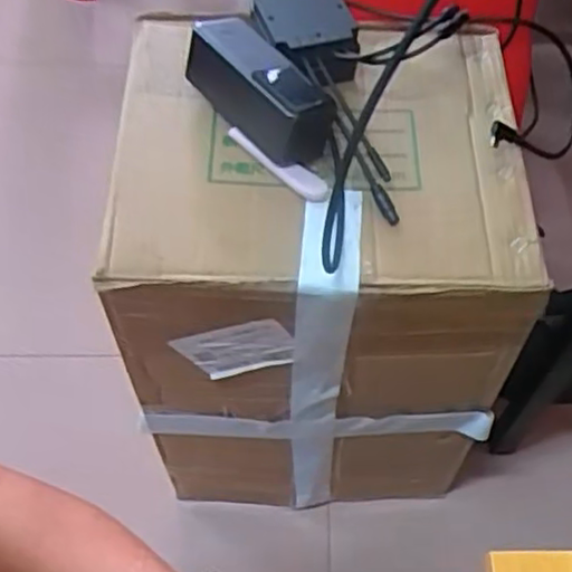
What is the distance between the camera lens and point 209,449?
0.83 m

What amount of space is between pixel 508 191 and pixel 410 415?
0.26 metres

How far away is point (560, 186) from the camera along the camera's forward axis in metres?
1.22

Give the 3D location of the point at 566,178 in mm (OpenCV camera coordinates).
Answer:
(469, -180, 1233)

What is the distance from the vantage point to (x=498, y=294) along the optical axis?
21.95 inches

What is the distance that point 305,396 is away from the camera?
70.5 centimetres

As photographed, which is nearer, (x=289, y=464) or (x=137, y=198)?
(x=137, y=198)

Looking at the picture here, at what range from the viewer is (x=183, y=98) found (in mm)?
661

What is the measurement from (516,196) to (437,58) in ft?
0.56

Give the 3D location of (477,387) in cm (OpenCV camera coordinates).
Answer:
(18.2, 9.6, 69.6)

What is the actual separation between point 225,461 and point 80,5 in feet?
3.89

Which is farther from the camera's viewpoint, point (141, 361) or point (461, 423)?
point (461, 423)

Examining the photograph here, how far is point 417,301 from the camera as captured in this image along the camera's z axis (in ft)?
1.86

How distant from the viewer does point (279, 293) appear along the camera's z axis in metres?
0.56

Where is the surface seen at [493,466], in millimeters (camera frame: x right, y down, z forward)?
(279, 243, 979)

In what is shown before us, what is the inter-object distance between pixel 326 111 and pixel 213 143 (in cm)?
10.0

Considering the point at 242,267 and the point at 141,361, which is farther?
the point at 141,361

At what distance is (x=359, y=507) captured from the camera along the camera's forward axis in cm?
95.0

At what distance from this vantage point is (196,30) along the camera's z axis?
64.8 centimetres

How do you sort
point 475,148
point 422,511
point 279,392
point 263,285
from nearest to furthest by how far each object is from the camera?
point 263,285, point 475,148, point 279,392, point 422,511

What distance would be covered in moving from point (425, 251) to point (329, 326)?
0.316 feet

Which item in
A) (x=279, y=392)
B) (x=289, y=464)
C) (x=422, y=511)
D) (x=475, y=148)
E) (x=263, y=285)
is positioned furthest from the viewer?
(x=422, y=511)

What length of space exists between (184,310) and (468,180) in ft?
0.82
